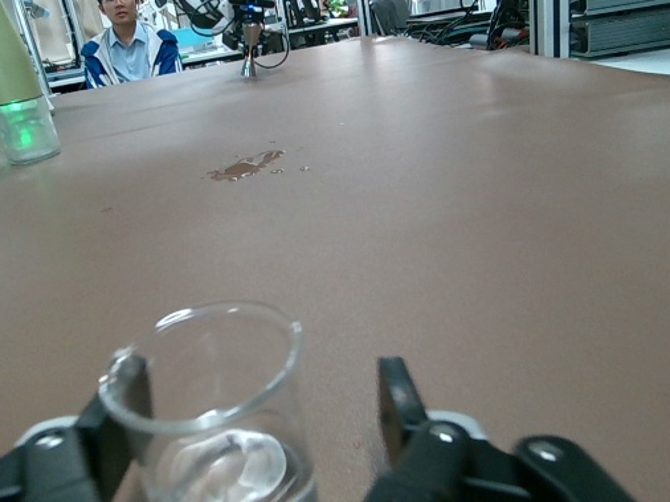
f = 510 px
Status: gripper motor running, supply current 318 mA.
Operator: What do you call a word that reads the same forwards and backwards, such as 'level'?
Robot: It is called a palindrome.
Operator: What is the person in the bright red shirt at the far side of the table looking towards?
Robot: The person's shirt isn't bright red; it's light blue, worn under a white and blue jacket.
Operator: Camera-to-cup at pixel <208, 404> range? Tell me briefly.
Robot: About 19.6 centimetres.
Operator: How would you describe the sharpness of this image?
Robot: Slightly soft and grainy
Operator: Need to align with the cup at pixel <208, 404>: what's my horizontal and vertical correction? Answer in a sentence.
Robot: I'd say 2.3 centimetres to the left and 2.8 centimetres down.
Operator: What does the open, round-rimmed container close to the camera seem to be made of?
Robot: It seems to be made of clear glass or transparent plastic.
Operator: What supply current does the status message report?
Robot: The status message reports a supply current of 318 mA.
